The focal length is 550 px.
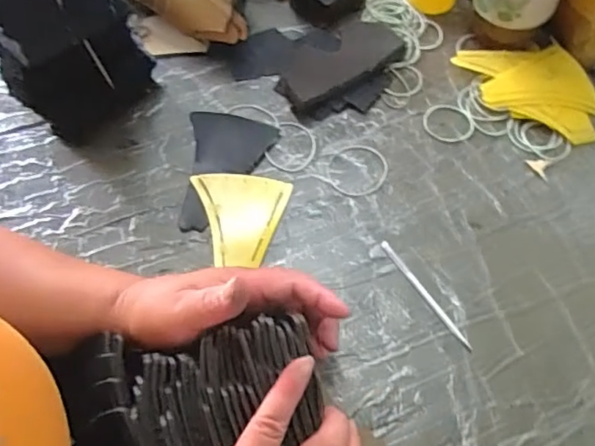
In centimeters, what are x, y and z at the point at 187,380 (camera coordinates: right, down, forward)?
(-6.5, 9.3, 33.3)

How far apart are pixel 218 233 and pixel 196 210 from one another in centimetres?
3.0

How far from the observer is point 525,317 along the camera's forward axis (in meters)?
0.426

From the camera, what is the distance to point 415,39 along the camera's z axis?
1.858 feet

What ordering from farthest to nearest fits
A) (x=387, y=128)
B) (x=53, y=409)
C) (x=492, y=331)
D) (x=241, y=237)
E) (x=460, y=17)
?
(x=460, y=17)
(x=387, y=128)
(x=241, y=237)
(x=492, y=331)
(x=53, y=409)

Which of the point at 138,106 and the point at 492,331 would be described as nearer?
the point at 492,331

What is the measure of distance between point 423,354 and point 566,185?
0.208m

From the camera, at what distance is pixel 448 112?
52.6cm

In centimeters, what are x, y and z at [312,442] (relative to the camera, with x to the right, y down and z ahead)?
(0.9, 12.9, 32.5)

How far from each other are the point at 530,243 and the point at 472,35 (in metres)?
0.240

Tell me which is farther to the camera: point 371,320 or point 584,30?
point 584,30

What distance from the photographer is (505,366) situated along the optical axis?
41.0 cm

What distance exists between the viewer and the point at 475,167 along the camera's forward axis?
496 mm

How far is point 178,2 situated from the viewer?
52.4 centimetres

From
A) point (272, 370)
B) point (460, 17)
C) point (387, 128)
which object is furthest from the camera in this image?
point (460, 17)

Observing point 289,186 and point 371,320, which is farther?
point 289,186

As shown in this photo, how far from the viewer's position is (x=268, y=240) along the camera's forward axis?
470 millimetres

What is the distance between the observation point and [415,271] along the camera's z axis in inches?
17.78

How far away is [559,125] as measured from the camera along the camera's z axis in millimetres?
507

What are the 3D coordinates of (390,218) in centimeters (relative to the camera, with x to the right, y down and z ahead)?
(8.0, -0.4, 47.4)

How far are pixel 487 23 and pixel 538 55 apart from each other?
6.1 centimetres

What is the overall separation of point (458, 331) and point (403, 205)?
118 millimetres

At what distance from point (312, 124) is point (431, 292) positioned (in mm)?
195
